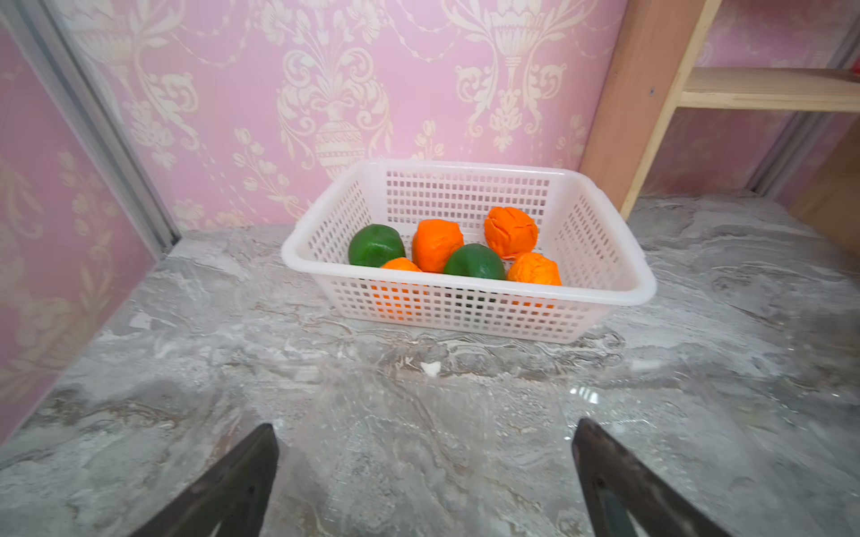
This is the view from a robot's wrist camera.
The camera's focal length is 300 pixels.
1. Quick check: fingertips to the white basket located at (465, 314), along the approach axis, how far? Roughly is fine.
Something like 20 cm.
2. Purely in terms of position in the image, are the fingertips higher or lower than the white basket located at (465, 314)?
The fingertips are lower in the image.
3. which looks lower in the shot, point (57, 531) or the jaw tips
In the shot, point (57, 531) appears lower than the jaw tips.
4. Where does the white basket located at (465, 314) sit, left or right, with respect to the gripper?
Right.
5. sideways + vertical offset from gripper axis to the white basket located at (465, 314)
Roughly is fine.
Move the gripper 4 cm right and 10 cm down.
